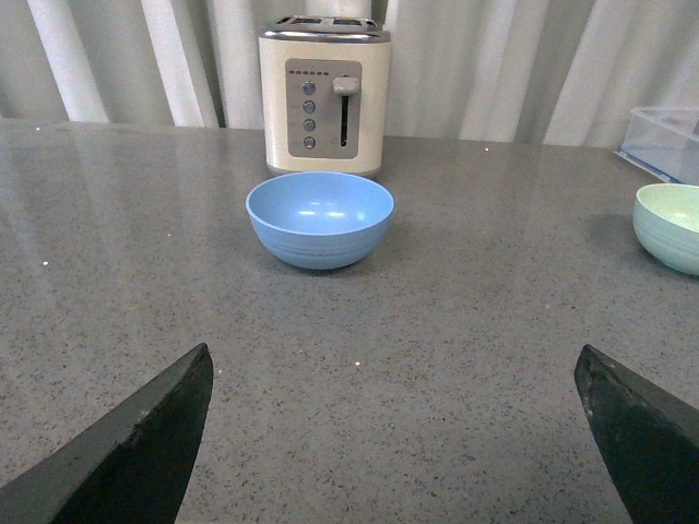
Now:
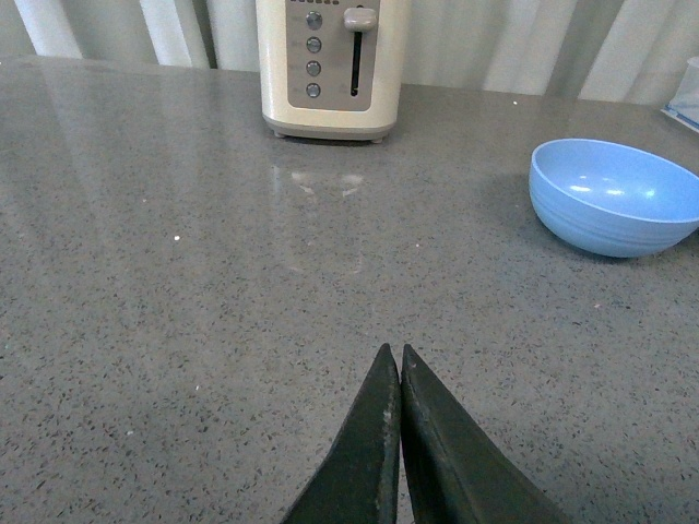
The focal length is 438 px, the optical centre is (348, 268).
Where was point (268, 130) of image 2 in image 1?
[271, 177]
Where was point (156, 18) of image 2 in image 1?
[174, 88]
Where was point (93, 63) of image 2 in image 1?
[119, 127]
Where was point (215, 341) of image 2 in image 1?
[232, 339]
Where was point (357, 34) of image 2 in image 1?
[344, 97]
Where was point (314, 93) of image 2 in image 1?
[310, 145]
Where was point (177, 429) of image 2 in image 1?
hidden
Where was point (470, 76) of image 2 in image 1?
[446, 129]
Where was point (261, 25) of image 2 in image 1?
[266, 92]
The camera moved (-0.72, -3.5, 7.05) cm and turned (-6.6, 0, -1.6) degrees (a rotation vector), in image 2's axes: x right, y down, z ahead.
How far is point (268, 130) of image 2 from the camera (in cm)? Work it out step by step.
Match in image 1: (271, 177)
Lens distortion: small
Corrected for the turn = (271, 177) rotated by (6.6, 0, 1.6) degrees = (272, 121)
Disparity in y = 121 - 130 = -9 px, too small to triangulate
Depth ~ 52.5 cm
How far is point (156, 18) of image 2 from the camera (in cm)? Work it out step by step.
Match in image 1: (174, 88)
Lens distortion: small
Corrected for the turn = (174, 88) rotated by (6.6, 0, 1.6) degrees = (170, 21)
Disparity in x = 170 - 156 = 14 px
Pixels from centre = 170 - 348 = -178 px
Depth = (focal length * move right - pixels from centre * move ahead) / disparity = (438 * (-0.72) - (-178) * 7.05) / 14 = (-315.36 - (-1254.9)) / 14 = 939.54 / 14 = 67.1 cm
